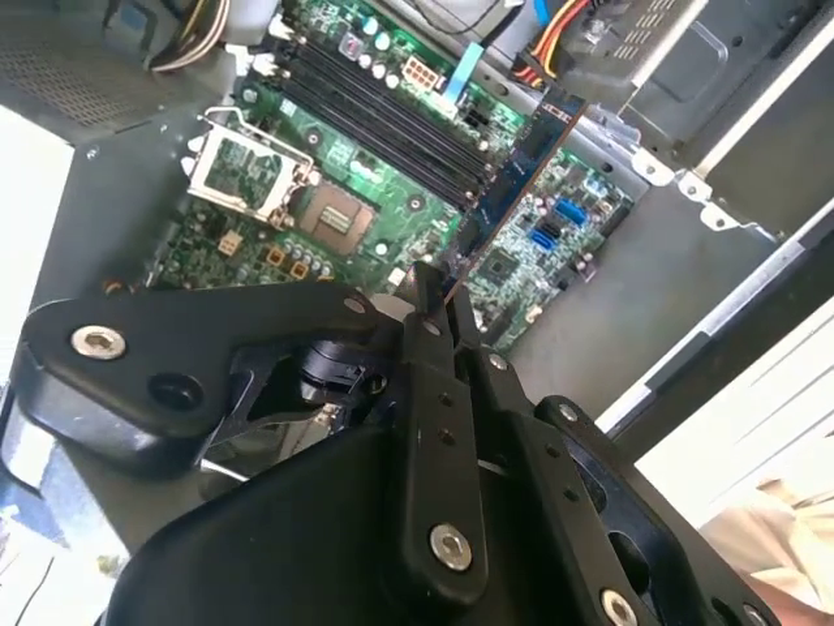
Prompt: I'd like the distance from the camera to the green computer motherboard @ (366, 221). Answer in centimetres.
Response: Looks like 33.8 cm.

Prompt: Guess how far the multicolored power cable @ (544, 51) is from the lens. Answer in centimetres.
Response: That's 23.2 cm.

